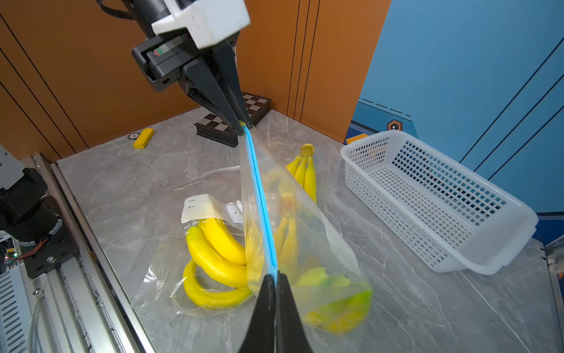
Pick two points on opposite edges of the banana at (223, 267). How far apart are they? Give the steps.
Real size ≈ 12.6 cm
Edges: (186, 236), (245, 286)
Size in pixels = √((245 − 186)² + (286 − 236)²) = 77 px
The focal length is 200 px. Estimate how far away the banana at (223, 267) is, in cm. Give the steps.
Depth = focal length × real size ÷ size in pixels = 200 × 12.6 ÷ 77 = 32.7 cm
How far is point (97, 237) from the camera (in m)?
0.423
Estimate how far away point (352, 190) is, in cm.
55.0
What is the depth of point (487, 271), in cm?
31.4
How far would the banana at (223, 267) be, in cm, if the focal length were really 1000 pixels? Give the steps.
Depth = focal length × real size ÷ size in pixels = 1000 × 12.6 ÷ 77 = 163.6 cm
